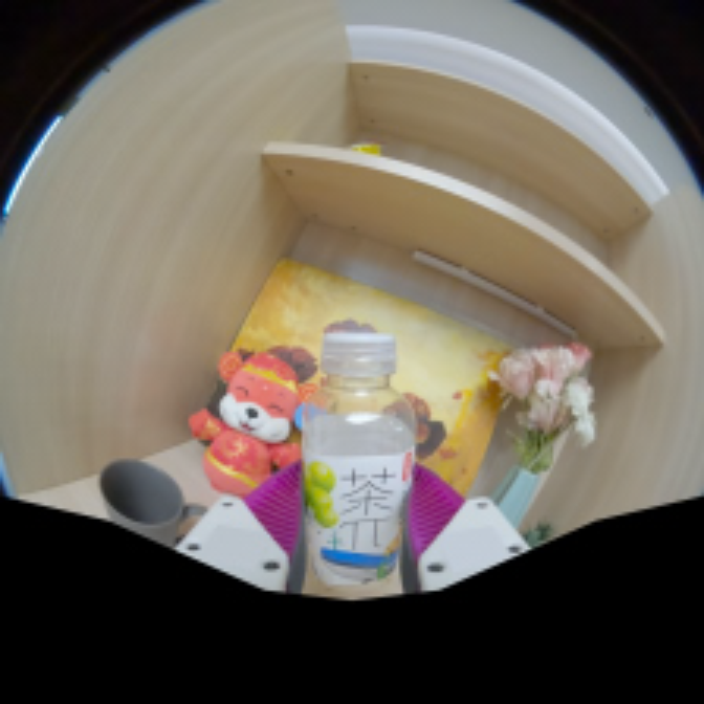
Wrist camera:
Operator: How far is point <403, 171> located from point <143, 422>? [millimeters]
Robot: 491 mm
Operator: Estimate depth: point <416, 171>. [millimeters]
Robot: 276 mm
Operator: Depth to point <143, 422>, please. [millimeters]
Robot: 302 mm
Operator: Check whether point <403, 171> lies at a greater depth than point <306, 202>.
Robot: nope
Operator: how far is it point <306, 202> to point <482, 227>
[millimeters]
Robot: 318 mm
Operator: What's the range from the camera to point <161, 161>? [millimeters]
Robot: 173 mm
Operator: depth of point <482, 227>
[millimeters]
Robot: 315 mm
